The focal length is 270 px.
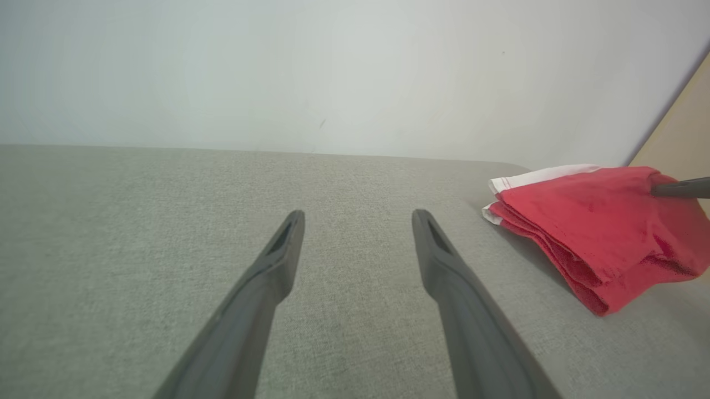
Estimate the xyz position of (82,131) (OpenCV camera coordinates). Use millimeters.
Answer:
(-434, -126, 401)

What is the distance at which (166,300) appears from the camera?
154 mm

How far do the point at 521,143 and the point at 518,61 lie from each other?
0.237 meters

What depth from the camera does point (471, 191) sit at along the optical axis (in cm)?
38.1

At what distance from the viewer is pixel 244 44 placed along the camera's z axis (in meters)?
0.416

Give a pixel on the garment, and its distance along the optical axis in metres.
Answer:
(594, 221), 0.266 metres

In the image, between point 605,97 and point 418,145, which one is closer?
point 418,145

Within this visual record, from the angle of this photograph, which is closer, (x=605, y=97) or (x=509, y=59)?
(x=509, y=59)

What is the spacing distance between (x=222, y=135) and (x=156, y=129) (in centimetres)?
10.4

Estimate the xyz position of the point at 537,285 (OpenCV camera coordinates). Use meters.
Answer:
(0.170, 0.069, 0.242)

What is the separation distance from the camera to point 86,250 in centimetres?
16.9

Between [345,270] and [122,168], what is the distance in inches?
9.84

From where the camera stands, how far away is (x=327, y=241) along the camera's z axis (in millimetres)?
226

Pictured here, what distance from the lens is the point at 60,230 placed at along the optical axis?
17.7 cm

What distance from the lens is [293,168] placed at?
334 millimetres

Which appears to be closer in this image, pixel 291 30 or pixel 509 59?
pixel 291 30

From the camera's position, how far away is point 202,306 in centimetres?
15.7

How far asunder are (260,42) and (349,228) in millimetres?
368
